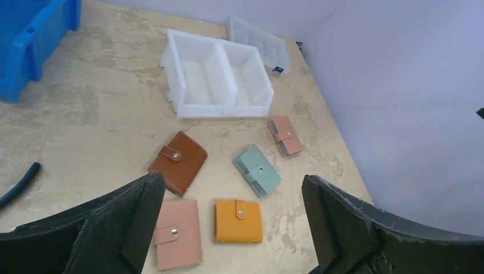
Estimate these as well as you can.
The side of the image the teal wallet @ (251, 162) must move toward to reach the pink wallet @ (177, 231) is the left.
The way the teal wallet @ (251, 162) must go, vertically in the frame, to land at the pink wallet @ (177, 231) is down.
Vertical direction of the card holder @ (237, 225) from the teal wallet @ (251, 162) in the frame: down
